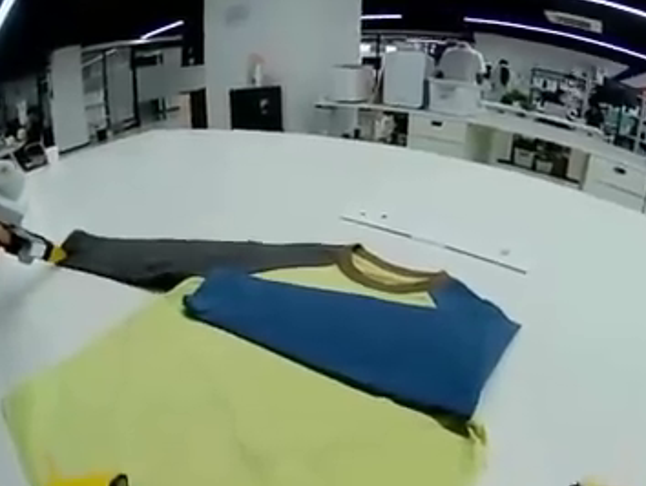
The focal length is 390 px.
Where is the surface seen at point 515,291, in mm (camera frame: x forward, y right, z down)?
(424, 233, 52)

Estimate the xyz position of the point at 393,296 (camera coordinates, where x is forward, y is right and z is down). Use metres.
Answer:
(0.402, 0.075, 0.057)

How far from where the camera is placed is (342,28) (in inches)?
119.36

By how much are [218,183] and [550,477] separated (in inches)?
30.97

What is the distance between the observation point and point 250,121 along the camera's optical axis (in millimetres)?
2751

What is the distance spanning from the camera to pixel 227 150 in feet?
3.799

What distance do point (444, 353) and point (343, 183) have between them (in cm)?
53.1

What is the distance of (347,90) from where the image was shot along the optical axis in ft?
8.630

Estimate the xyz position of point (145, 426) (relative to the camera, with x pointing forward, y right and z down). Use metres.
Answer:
(0.245, -0.137, 0.133)

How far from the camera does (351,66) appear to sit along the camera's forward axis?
259.5 centimetres

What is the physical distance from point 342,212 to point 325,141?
0.658 m

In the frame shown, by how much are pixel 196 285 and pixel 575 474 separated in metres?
0.409

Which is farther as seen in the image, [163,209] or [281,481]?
[163,209]

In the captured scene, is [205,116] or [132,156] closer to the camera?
[132,156]

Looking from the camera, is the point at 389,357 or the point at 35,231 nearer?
the point at 389,357

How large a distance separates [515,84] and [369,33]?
2.588m

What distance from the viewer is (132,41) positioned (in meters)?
5.279

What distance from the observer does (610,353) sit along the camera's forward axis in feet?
1.025

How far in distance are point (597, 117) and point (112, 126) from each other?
769.9 centimetres

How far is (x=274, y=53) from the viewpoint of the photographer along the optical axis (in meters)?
2.708

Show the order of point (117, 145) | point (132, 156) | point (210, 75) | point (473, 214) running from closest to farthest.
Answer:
point (473, 214) → point (132, 156) → point (117, 145) → point (210, 75)

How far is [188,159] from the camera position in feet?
3.537

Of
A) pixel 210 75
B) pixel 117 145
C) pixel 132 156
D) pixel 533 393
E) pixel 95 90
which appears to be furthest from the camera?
pixel 95 90
